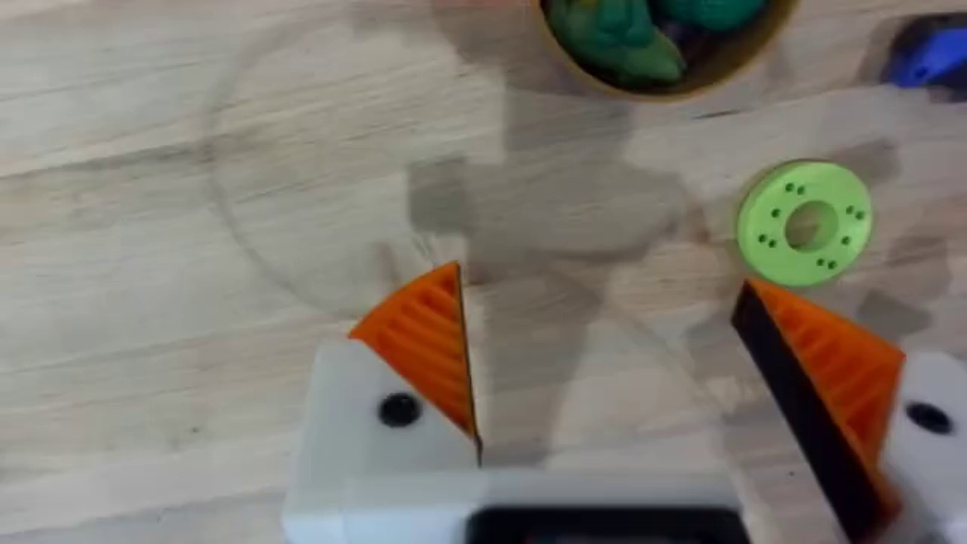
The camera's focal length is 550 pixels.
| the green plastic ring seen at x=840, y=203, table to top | 20 mm |
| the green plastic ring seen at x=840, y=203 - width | 92 mm |
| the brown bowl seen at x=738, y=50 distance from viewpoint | 290 mm |
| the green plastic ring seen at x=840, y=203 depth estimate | 379 mm |
